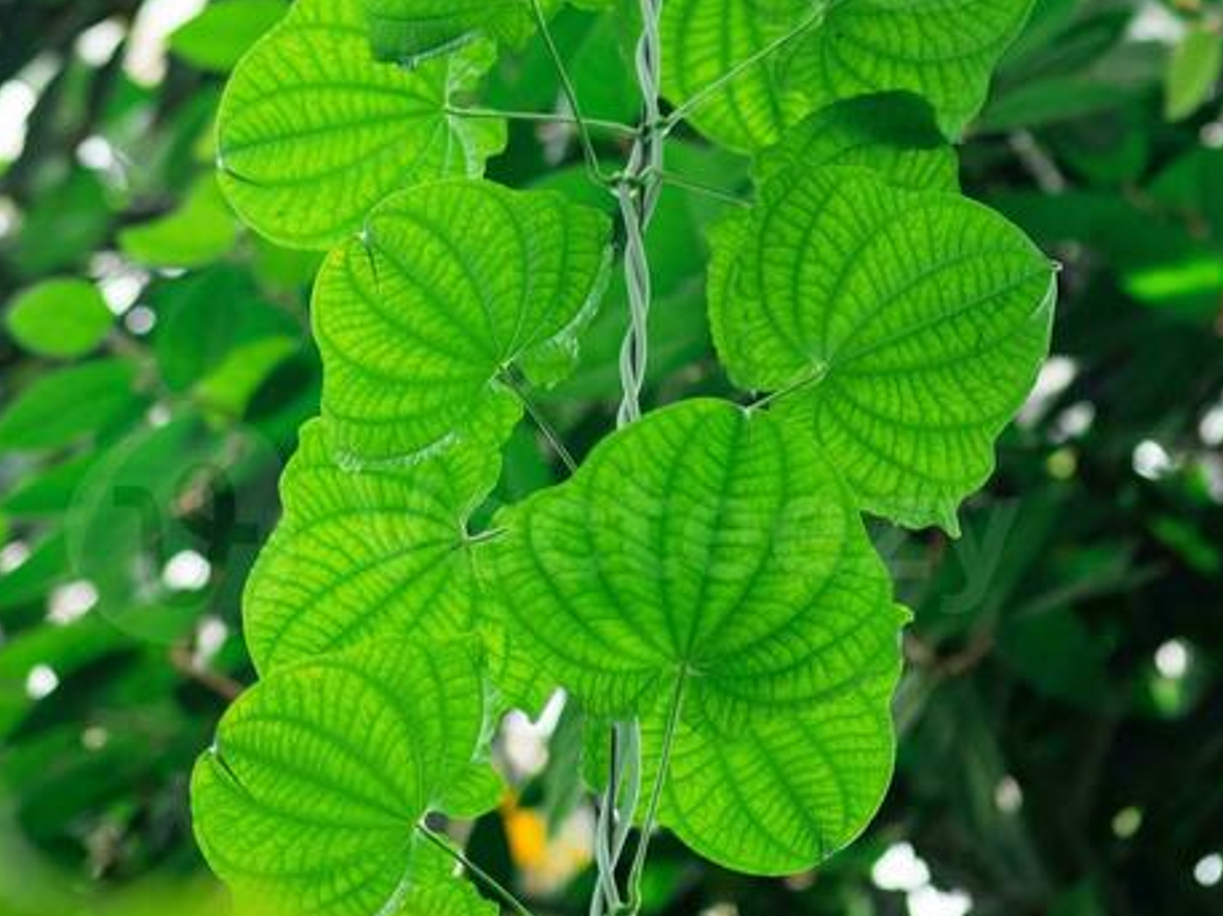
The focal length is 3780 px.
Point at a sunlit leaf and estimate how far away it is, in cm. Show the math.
Location: (711, 626)
Edge pixels: (599, 444), (845, 839)
Span in pixels = sqrt((845 - 599)**2 + (839 - 444)**2) = 465 px
Real span ~ 11.5 cm
Depth = focal length * real span / span in pixels = 3780 * 11.5 / 465 = 93.5 cm
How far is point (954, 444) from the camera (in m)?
1.006
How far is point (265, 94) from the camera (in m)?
1.086
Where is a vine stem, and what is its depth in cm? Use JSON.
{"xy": [639, 153], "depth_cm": 109.5}
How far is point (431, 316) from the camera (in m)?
1.015
